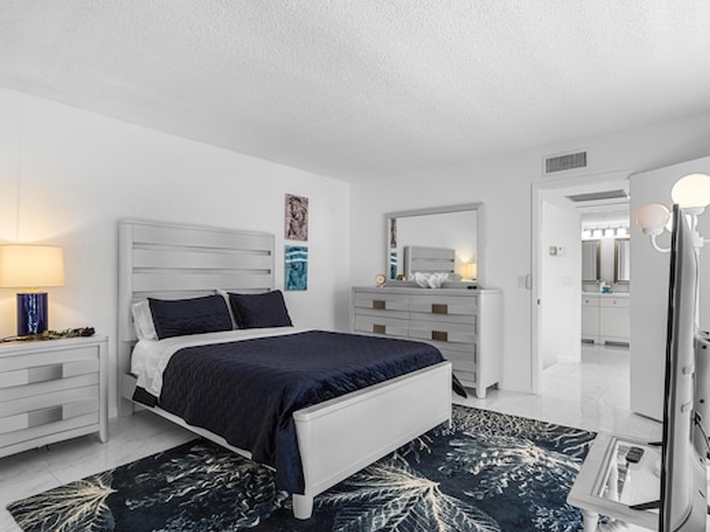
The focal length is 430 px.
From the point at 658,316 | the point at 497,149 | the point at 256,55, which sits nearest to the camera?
the point at 256,55

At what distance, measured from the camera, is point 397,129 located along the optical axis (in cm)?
385

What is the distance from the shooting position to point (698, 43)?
247 cm

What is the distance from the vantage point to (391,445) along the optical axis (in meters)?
2.66

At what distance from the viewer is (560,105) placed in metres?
3.37

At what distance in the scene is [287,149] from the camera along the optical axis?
4.42m

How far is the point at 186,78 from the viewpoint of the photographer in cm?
285

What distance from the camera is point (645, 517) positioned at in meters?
1.10

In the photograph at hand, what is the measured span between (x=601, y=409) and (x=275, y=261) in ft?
11.4

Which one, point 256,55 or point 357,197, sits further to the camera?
point 357,197

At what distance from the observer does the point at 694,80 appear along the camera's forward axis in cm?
293

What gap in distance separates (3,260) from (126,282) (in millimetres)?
896

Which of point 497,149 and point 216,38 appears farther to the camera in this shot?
point 497,149

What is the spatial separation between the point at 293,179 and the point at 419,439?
3274 millimetres

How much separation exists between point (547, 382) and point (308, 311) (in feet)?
9.26

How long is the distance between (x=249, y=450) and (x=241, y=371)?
1.40ft

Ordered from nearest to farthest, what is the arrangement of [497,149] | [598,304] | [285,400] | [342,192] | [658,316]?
1. [285,400]
2. [658,316]
3. [497,149]
4. [342,192]
5. [598,304]

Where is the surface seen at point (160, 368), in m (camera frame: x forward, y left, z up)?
(3.02, 1.37, -0.72)

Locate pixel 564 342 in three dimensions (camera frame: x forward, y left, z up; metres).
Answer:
(6.09, -2.89, -1.06)

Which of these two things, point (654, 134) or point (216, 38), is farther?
point (654, 134)

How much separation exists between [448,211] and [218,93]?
2832 mm

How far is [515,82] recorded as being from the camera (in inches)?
117

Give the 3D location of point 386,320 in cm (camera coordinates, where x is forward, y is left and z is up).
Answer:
(490, -35, -62)
